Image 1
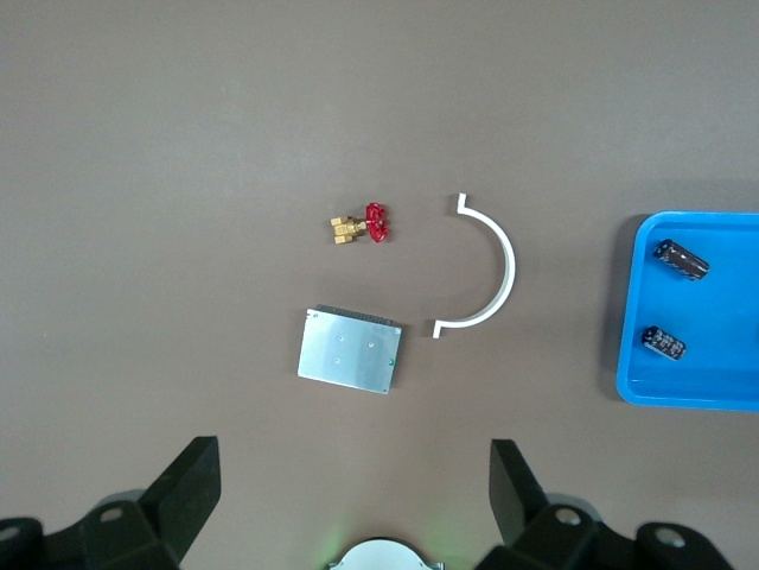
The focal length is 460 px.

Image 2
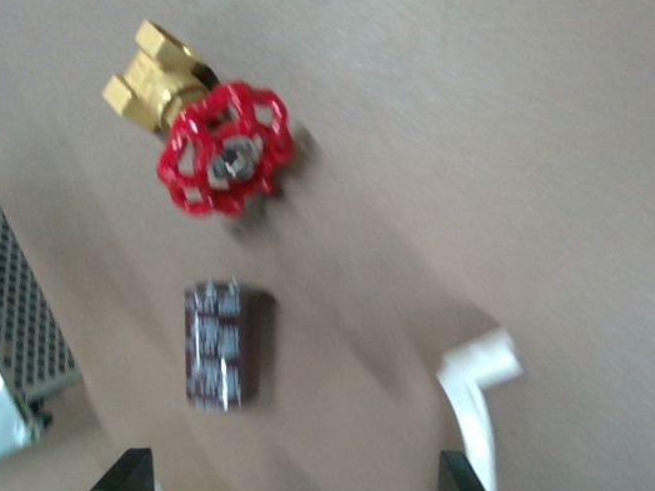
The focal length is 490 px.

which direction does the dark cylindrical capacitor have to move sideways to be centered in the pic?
right

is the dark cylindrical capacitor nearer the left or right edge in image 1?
right

